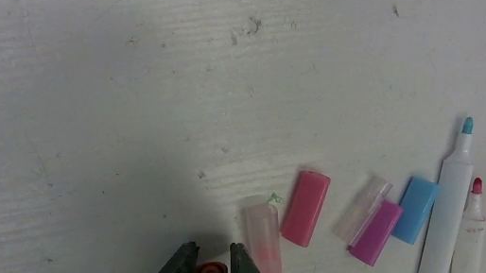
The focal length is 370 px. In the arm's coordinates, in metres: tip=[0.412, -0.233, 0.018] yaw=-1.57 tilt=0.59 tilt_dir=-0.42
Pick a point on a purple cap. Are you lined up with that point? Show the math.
Purple cap: pixel (368, 248)
Where the gripper would land: (215, 240)
Gap right in the image ≈ 0.070 m
Gap up in the image ≈ -0.010 m
Image right, in the arm's axes = (cos(yaw), sin(yaw)) = (cos(-1.57), sin(-1.57)) = (0.001, -1.000)
Image up, in the arm's axes = (-sin(yaw), cos(yaw)) = (1.000, 0.001)
Move = gap right × image right + gap up × image up = 0.070 × (0.001, -1.000) + (-0.010) × (1.000, 0.001) = (-0.010, -0.070) m
Target = tip + move = (0.412, -0.233) + (-0.010, -0.070) = (0.402, -0.303) m
Length of the move = √((-0.010)² + (-0.070)²) = 0.071 m
Lined up (within 0.02 m)? 0.071 ≥ 0.02, so no
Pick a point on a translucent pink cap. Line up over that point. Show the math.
Translucent pink cap: pixel (261, 217)
Where the gripper would land: (215, 240)
Gap right in the image ≈ 0.020 m
Gap up in the image ≈ 0.008 m
Image right, in the arm's axes = (cos(yaw), sin(yaw)) = (cos(-1.57), sin(-1.57)) = (0.001, -1.000)
Image up, in the arm's axes = (-sin(yaw), cos(yaw)) = (1.000, 0.001)
Move = gap right × image right + gap up × image up = 0.020 × (0.001, -1.000) + 0.008 × (1.000, 0.001) = (0.008, -0.020) m
Target = tip + move = (0.412, -0.233) + (0.008, -0.020) = (0.420, -0.253) m
Length of the move = √(0.008² + (-0.020)²) = 0.022 m
Lined up to begin with (within 0.02 m)? 0.022 ≥ 0.02, so no
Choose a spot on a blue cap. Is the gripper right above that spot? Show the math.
Blue cap: pixel (420, 194)
Where the gripper would land: (215, 240)
Gap right in the image ≈ 0.095 m
Gap up in the image ≈ 0.015 m
Image right, in the arm's axes = (cos(yaw), sin(yaw)) = (cos(-1.57), sin(-1.57)) = (0.001, -1.000)
Image up, in the arm's axes = (-sin(yaw), cos(yaw)) = (1.000, 0.001)
Move = gap right × image right + gap up × image up = 0.095 × (0.001, -1.000) + 0.015 × (1.000, 0.001) = (0.015, -0.095) m
Target = tip + move = (0.412, -0.233) + (0.015, -0.095) = (0.427, -0.328) m
Length of the move = √(0.015² + (-0.095)²) = 0.096 m
Lined up (within 0.02 m)? 0.096 ≥ 0.02, so no
